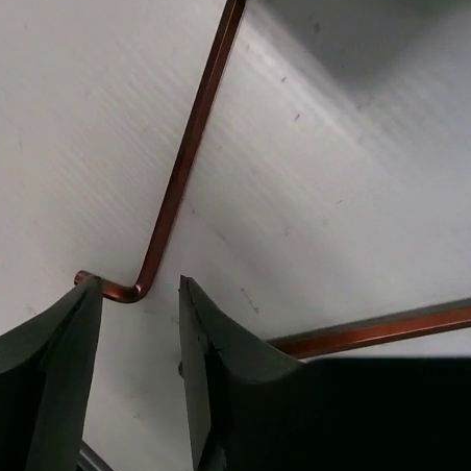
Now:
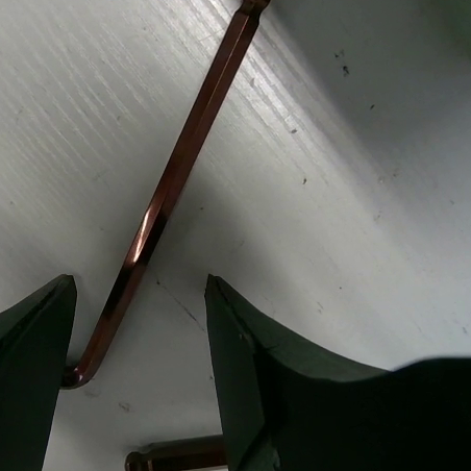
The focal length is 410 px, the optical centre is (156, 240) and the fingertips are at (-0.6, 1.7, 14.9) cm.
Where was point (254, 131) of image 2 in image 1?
[255, 84]
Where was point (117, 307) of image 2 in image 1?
[162, 233]
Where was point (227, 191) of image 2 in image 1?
[237, 132]
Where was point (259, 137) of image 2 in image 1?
[259, 87]
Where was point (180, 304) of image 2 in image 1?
[213, 228]
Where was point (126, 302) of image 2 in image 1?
[168, 231]
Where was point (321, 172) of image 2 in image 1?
[308, 107]
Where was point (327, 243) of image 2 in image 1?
[322, 163]
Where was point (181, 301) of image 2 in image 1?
[213, 225]
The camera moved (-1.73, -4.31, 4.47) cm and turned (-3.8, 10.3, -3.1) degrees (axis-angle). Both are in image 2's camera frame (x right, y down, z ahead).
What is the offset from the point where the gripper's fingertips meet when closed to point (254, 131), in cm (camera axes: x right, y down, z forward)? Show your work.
Match in image 1: (255, 84)
Lens distortion: small
With the camera's turn undone = (255, 84) rotated by (3.8, -10.3, 3.1) degrees = (190, 61)
Shift in y = 61 − 131 = -70 px
Pixels from centre = 61 − 240 = -179 px
Depth = (focal length × move down − pixels from centre × move ahead) / shift = (410 × (-4.31) − (-179) × 4.47) / (-70) = (-1767.1 − (-800.13)) / (-70) = -966.97 / (-70) = 13.8 cm
Right of the camera = (x − centre x) × depth / focal length = (254 − 156) × 13.8 / 410 = 3.3 cm
Down from the camera = (y − centre y) × depth / focal length = (131 − 240) × 13.8 / 410 = -3.7 cm
From the fingertips = (right, down, depth) − fingertips = (3.3, -3.7, 13.8) − (-0.6, 1.7, 14.9) = (3.9, -5.4, -1.1) cm
Between the fingers? no
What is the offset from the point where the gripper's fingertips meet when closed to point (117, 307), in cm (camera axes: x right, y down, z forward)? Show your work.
Match in image 1: (162, 233)
Lens distortion: small
With the camera's turn undone = (162, 233) rotated by (3.8, -10.3, 3.1) degrees = (89, 204)
Shift in y = 204 − 307 = -103 px
Pixels from centre = 204 − 240 = -36 px
Depth = (focal length × move down − pixels from centre × move ahead) / shift = (410 × (-4.31) − (-36) × 4.47) / (-103) = (-1767.1 − (-160.92)) / (-103) = -1606.18 / (-103) = 15.6 cm
Right of the camera = (x − centre x) × depth / focal length = (117 − 156) × 15.6 / 410 = -1.5 cm
Down from the camera = (y − centre y) × depth / focal length = (307 − 240) × 15.6 / 410 = 2.5 cm
From the fingertips = (right, down, depth) − fingertips = (-1.5, 2.5, 15.6) − (-0.6, 1.7, 14.9) = (-0.9, 0.8, 0.7) cm
Between the fingers? maybe
